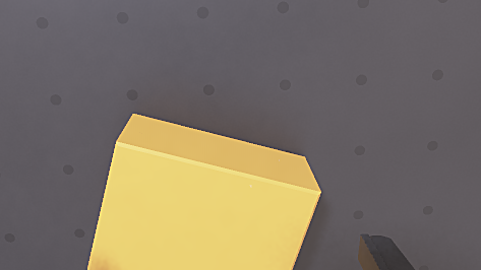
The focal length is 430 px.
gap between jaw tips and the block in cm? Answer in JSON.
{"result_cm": 4.9}

